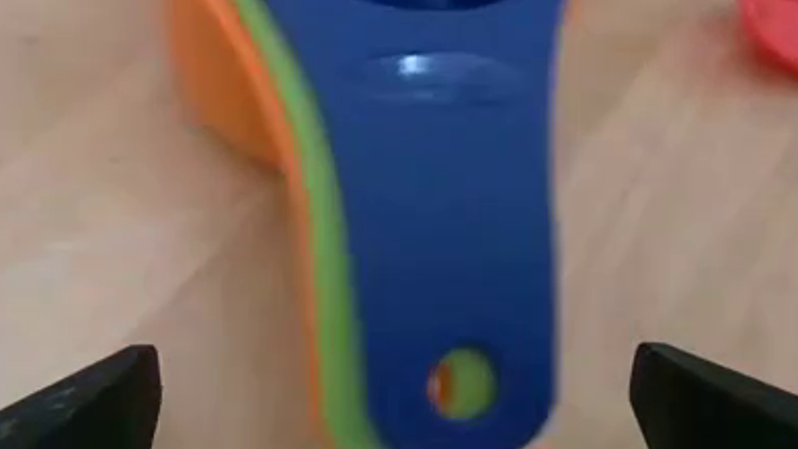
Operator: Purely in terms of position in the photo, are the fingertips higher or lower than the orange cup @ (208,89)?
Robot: The fingertips are lower in the photo.
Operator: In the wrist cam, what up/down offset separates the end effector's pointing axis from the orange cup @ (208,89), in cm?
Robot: Move 4.3 cm up.
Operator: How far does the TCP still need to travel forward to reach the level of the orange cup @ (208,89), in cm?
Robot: Estimated 5.5 cm.
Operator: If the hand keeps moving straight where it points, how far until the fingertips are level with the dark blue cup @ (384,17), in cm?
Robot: Roughly 1.1 cm.
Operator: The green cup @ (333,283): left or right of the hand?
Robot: Left for the green cup @ (333,283).
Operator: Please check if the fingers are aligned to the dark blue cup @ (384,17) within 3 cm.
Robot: No.
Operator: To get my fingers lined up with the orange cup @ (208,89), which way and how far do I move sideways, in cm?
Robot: It comes to 3.9 cm left.
